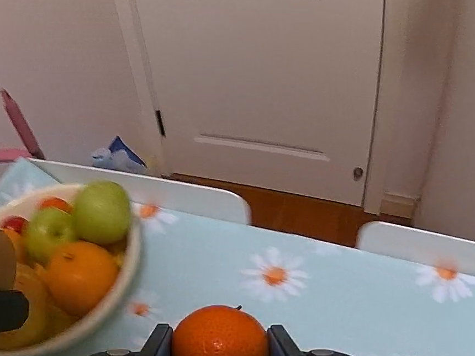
Which is more close to camera, the bowl or the orange at pixel <218, 346>? -> The orange.
will need to grip the large round green fruit at pixel <101, 207>, how wide is it
In inches, please. -> Around 2.0 inches.
